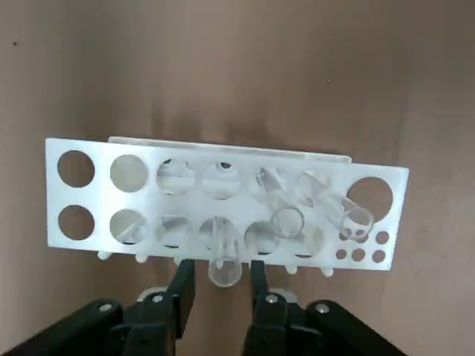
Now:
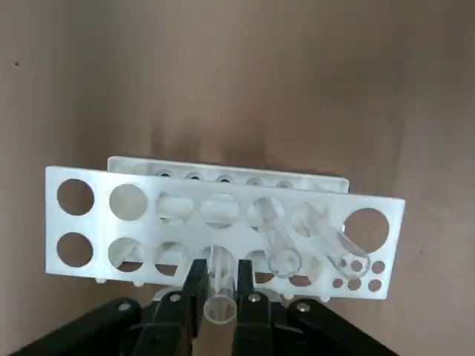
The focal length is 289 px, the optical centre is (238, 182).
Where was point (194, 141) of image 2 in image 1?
[195, 120]
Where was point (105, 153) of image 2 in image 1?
[105, 134]
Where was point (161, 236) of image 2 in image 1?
[162, 207]
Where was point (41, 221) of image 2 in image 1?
[43, 203]
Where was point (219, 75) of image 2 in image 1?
[219, 53]
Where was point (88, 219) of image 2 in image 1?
[89, 191]
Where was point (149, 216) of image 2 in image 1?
[150, 187]
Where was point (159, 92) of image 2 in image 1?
[159, 71]
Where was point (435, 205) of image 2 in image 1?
[438, 182]
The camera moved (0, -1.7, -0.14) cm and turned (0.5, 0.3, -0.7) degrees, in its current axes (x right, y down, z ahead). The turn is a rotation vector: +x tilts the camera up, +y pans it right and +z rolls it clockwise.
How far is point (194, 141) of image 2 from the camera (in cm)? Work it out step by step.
Same point in image 1: (195, 120)
Lens distortion: small
With the camera's turn undone = (195, 120) rotated by (-0.5, -0.3, 0.7) degrees = (194, 122)
Disparity in y = 122 - 141 = -19 px
Pixels from centre = 122 - 182 = -60 px
Depth = (focal length * move down - pixels from centre * move ahead) / disparity = (289 * (-1.7) - (-60) * (-0.14)) / (-19) = (-491.3 - 8.4) / (-19) = -499.7 / (-19) = 26.3 cm
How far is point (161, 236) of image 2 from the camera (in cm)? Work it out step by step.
Same point in image 1: (162, 207)
Lens distortion: small
With the camera's turn undone = (162, 207) rotated by (-0.5, -0.3, 0.7) degrees = (160, 209)
Disparity in y = 209 - 236 = -27 px
Pixels from centre = 209 - 182 = 27 px
Depth = (focal length * move down - pixels from centre * move ahead) / disparity = (289 * (-1.7) - 27 * (-0.14)) / (-27) = (-491.3 - (-3.78)) / (-27) = -487.52 / (-27) = 18.1 cm
